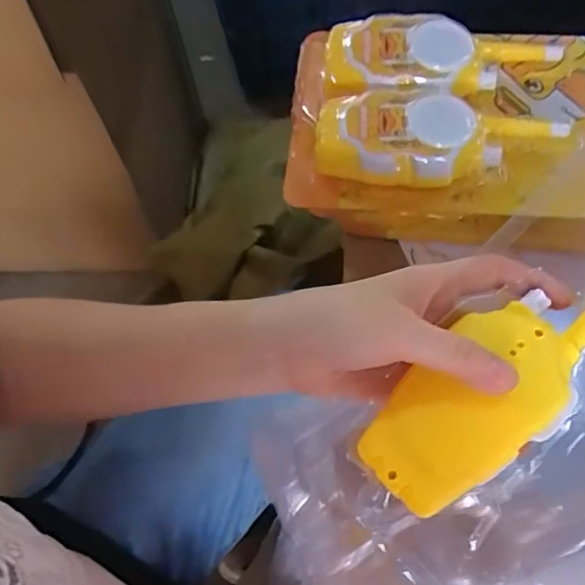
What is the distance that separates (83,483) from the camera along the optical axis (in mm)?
450

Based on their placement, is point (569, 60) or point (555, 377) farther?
point (569, 60)

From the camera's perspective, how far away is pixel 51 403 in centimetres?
33.3

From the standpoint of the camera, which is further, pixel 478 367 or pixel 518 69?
pixel 518 69

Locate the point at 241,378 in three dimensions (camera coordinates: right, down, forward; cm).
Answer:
(-2.5, 4.5, 28.8)

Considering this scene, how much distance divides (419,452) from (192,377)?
0.12 metres

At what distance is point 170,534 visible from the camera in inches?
16.95

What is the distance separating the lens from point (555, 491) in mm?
330

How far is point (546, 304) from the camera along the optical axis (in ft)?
0.90

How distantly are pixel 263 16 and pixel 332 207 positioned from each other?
824mm

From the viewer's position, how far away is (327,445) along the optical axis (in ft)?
1.12

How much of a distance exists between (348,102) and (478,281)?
6.94 inches

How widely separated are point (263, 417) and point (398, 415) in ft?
0.40

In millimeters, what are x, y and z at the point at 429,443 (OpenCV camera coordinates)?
(62, 68, 243)

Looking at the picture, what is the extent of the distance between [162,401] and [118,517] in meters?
0.17

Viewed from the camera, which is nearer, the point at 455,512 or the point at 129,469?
the point at 455,512

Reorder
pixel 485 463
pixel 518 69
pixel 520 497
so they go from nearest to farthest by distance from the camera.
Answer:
pixel 485 463 → pixel 520 497 → pixel 518 69

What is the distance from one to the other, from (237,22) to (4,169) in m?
0.58

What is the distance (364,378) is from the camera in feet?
0.90

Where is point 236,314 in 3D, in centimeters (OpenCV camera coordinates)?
(-2.7, 1.3, 28.6)

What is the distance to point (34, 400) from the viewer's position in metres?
0.33

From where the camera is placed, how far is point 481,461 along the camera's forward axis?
23.6cm

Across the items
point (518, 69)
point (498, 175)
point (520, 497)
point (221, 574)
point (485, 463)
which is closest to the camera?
point (485, 463)
